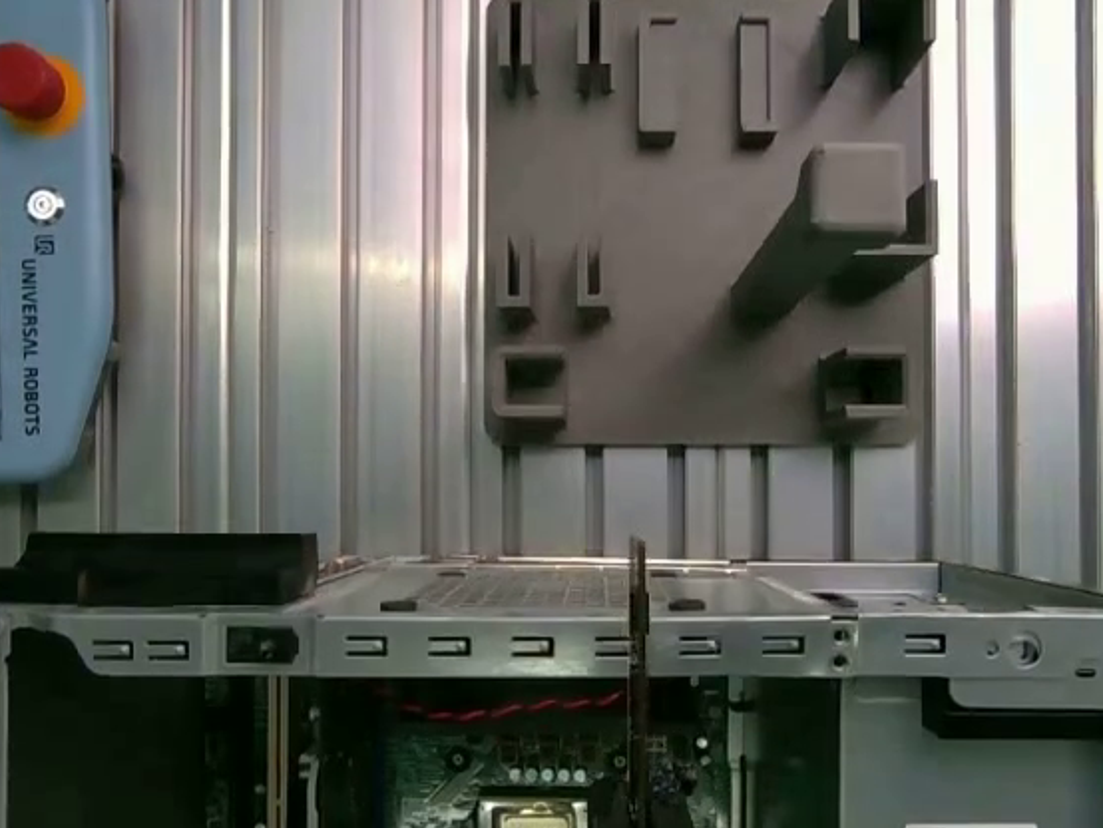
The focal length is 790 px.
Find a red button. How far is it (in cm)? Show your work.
Location: (22, 84)
Edges: (8, 112), (37, 53)
Span in pixels = sqrt((37 - 8)^2 + (112 - 53)^2) = 66 px
True span ≈ 2.8 cm
Distance = focal length * true span / span in pixels = 790 * 2.8 / 66 = 33.5 cm
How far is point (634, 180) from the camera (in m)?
0.372
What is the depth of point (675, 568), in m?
0.352
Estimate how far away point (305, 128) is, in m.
0.380
